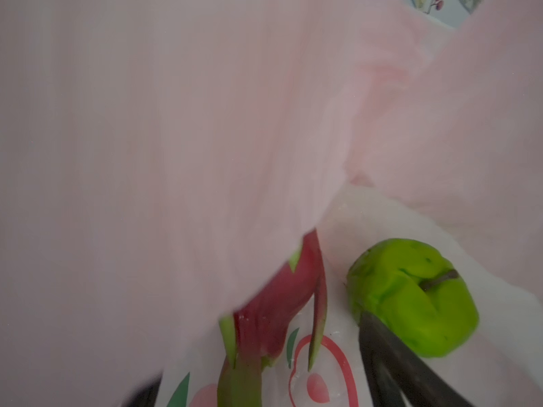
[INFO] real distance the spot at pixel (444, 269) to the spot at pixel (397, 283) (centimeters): 3
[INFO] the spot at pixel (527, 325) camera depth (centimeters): 18
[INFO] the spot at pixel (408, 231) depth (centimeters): 22
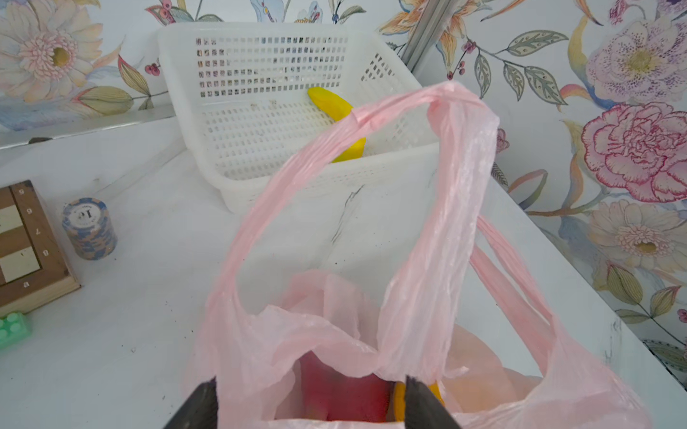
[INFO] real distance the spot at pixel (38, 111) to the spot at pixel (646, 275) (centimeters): 92
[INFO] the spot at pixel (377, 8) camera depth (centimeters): 62
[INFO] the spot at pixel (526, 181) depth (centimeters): 66
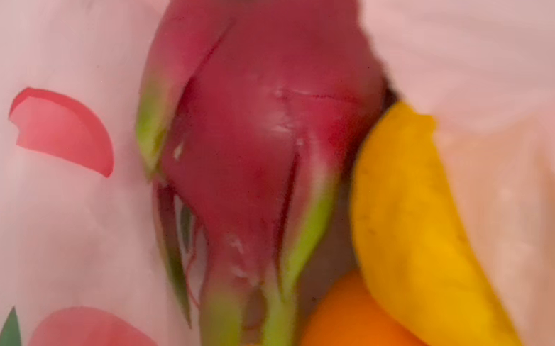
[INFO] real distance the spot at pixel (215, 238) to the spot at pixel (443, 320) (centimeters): 7
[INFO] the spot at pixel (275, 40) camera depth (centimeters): 14
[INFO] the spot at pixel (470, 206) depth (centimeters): 12
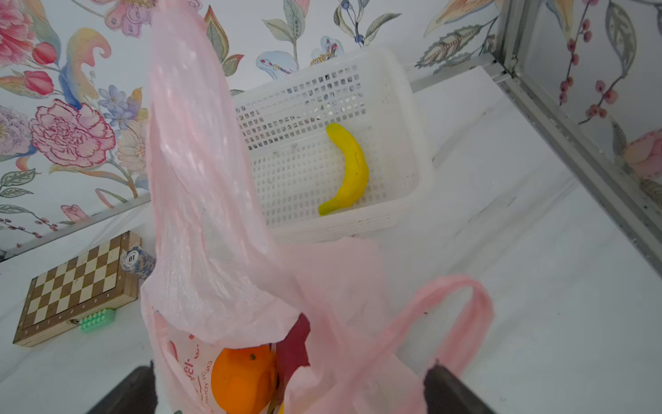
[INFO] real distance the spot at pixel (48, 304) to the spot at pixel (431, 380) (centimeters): 67
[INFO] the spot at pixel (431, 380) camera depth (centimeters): 10
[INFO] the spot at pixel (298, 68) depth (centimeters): 51
